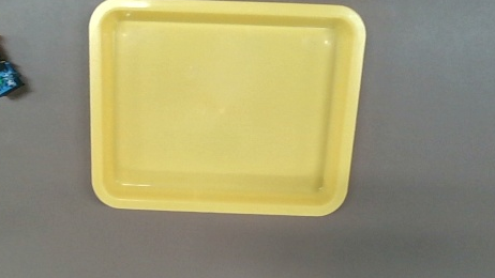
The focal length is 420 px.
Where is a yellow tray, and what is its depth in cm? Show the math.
Location: (227, 107)
Endpoints: (90, 101), (357, 112)
Apparent size = sqrt((357 - 90)^2 + (112 - 101)^2) = 267 px
True size: about 33.1 cm
Distance from the camera = focal length * true size / apparent size = 420 * 33.1 / 267 = 52.1 cm
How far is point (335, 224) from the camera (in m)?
0.573
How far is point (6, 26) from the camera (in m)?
0.527
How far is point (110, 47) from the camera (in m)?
0.523
